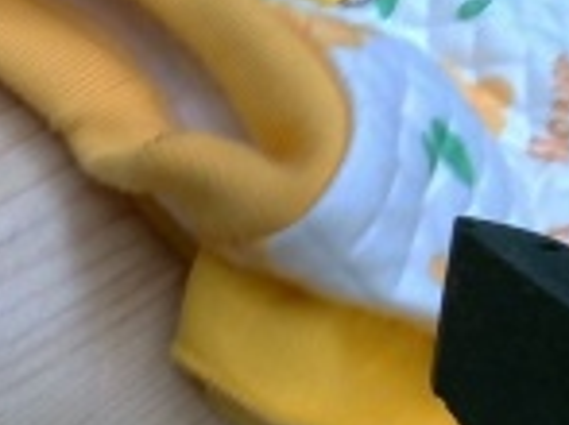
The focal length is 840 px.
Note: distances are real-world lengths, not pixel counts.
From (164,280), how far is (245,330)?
0.085 feet

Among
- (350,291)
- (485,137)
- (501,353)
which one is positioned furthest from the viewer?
(485,137)

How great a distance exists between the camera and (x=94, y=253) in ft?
0.543

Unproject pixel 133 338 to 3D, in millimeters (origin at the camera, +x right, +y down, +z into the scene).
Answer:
(-29, 24, 158)

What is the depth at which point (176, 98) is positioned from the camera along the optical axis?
6.75 inches

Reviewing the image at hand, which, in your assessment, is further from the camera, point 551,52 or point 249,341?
point 551,52

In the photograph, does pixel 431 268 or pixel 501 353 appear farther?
pixel 431 268

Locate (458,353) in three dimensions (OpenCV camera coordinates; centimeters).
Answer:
(1.9, 1.6, 10.0)

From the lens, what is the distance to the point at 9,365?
14.6 cm

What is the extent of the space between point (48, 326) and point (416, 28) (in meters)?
0.117

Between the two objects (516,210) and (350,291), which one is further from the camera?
(516,210)

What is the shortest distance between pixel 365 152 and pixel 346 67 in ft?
0.062

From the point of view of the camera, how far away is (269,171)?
5.51 inches

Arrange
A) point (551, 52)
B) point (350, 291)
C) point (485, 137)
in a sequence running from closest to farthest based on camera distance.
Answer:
point (350, 291)
point (485, 137)
point (551, 52)

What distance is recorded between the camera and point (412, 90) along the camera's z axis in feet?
0.535

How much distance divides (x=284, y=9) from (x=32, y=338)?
0.080 m

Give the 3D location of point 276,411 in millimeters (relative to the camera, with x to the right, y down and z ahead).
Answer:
(-2, 33, 143)

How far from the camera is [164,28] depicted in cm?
17.1

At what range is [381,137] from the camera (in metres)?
0.148

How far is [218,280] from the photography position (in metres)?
0.153

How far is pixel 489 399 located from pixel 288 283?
6.2 cm

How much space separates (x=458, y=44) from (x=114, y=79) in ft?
0.276

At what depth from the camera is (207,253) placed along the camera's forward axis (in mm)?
156
